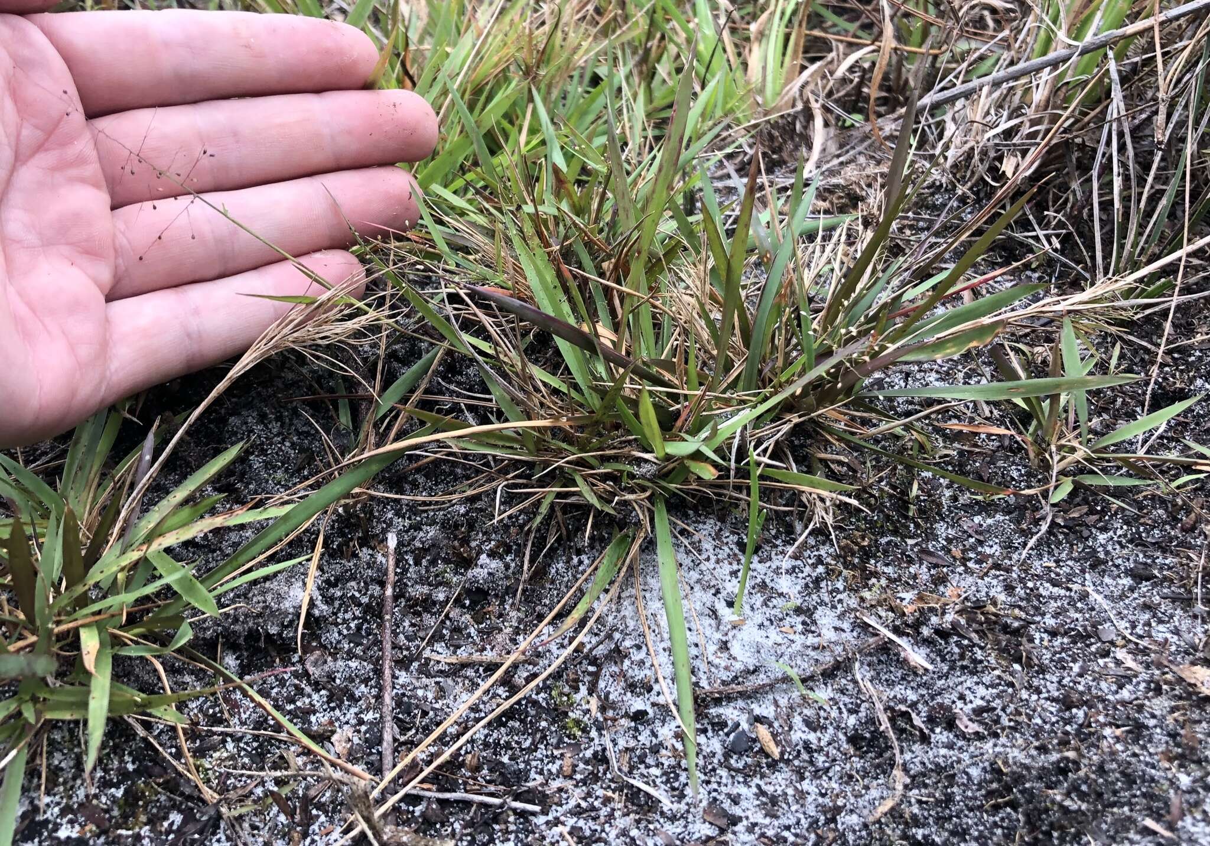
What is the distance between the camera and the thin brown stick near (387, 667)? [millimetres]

236 millimetres

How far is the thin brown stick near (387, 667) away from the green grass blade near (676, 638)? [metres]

0.071 metres

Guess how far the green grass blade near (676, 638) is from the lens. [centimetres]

22.3 centimetres

